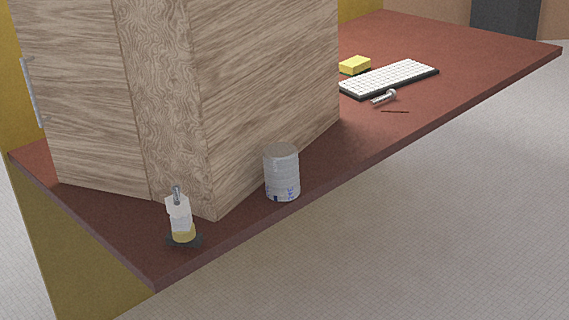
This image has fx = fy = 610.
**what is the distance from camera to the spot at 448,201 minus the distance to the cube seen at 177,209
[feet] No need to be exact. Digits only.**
4

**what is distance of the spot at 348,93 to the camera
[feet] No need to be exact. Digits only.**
6

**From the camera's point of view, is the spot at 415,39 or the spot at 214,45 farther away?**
spot at 415,39

